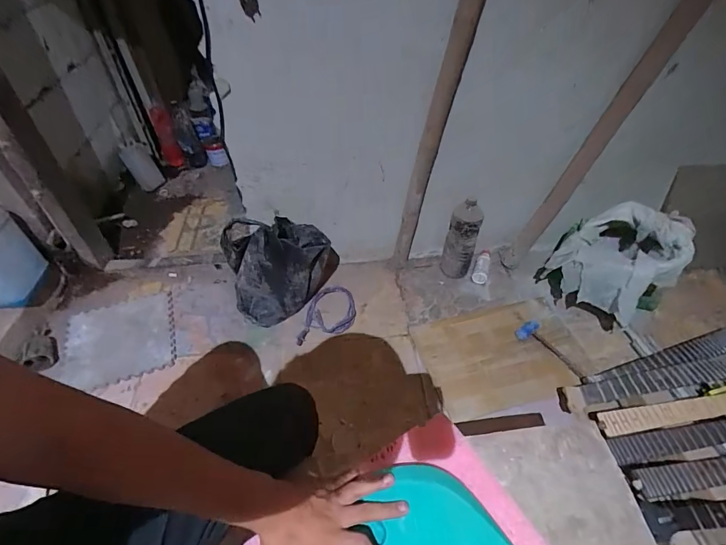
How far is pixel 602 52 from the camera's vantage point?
1.047 m

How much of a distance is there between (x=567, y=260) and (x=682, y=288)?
0.474 m

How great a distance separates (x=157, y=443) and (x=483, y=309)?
41.64 inches

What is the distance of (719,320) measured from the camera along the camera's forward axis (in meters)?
1.186

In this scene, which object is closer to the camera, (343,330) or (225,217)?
(343,330)

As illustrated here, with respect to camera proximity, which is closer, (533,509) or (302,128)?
(533,509)

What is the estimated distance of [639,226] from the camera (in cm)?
108.7

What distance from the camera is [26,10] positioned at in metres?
1.133

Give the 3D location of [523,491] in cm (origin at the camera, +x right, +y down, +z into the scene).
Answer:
(22.6, 30.8, 54.3)

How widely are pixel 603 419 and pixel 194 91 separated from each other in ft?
7.012

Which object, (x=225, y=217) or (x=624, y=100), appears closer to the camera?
(x=624, y=100)

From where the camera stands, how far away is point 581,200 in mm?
1271

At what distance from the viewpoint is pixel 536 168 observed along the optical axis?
4.102 ft

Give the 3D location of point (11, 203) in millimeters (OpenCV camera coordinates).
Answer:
(-991, -194, 1094)

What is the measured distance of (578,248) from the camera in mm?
1121

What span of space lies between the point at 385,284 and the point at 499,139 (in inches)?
23.35

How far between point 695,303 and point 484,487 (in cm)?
114.3

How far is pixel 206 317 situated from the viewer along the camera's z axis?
1.242 metres

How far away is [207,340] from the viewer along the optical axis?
47.05 inches

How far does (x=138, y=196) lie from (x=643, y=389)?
1848 mm

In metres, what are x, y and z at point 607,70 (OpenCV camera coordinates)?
(0.691, -0.571, 1.082)

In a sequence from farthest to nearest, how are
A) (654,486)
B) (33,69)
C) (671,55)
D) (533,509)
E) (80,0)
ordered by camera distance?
(80,0) → (33,69) → (671,55) → (654,486) → (533,509)

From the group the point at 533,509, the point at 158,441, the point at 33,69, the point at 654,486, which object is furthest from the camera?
the point at 33,69
